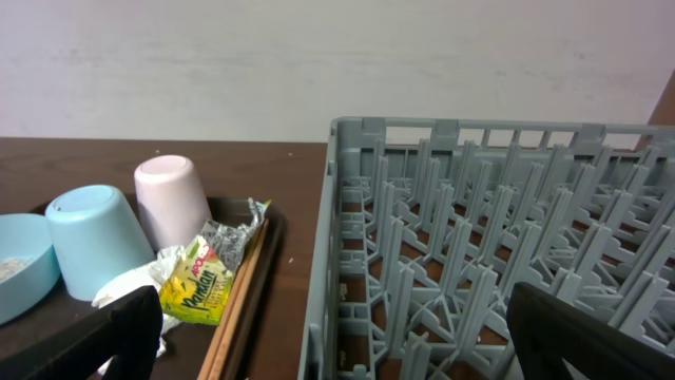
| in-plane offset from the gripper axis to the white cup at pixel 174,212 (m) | left: 0.159; down: 0.090 |
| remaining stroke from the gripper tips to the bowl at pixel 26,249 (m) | 0.207 |
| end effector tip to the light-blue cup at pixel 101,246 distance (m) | 0.269 |
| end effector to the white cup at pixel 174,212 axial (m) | 0.223 |
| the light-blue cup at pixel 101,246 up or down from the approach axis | down |
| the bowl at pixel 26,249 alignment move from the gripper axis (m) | left: 0.307; down: 0.124 |
